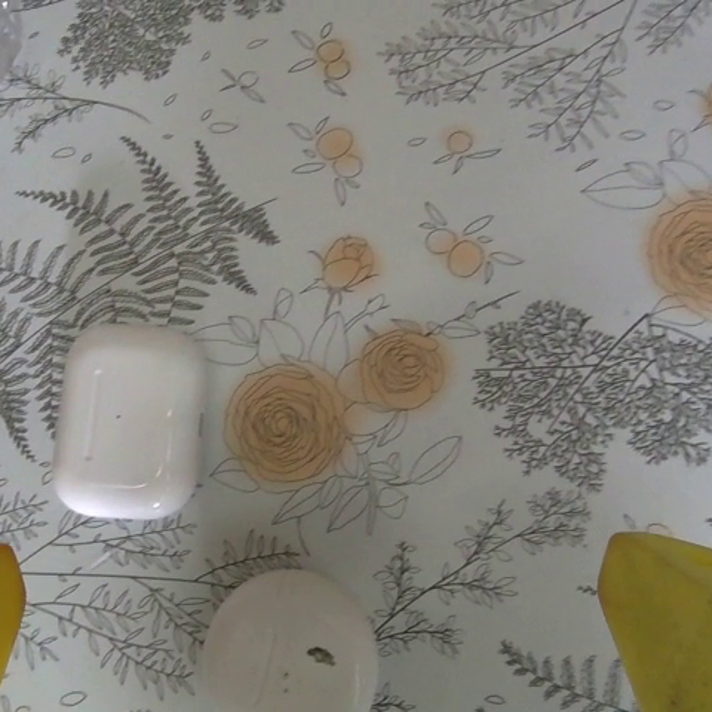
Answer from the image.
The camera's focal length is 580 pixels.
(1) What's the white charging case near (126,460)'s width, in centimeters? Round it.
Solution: My estimate is 4 cm.
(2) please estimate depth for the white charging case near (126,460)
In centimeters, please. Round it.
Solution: It's 17 cm away.
